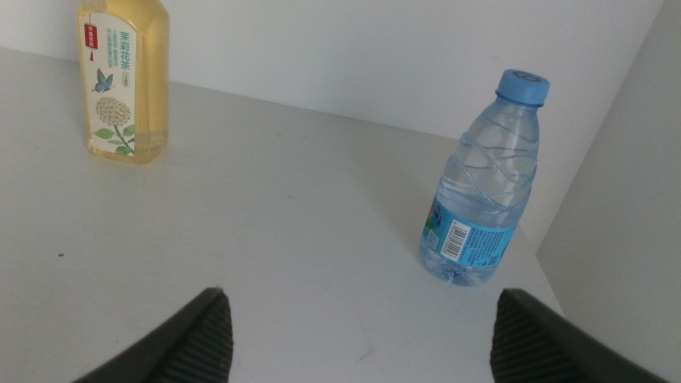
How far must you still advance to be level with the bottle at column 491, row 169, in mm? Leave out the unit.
228

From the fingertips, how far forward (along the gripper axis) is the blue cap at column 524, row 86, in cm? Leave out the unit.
22.1

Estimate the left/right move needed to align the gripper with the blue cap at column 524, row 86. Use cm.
right: 11.3

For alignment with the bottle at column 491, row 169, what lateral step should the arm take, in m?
right: 0.100

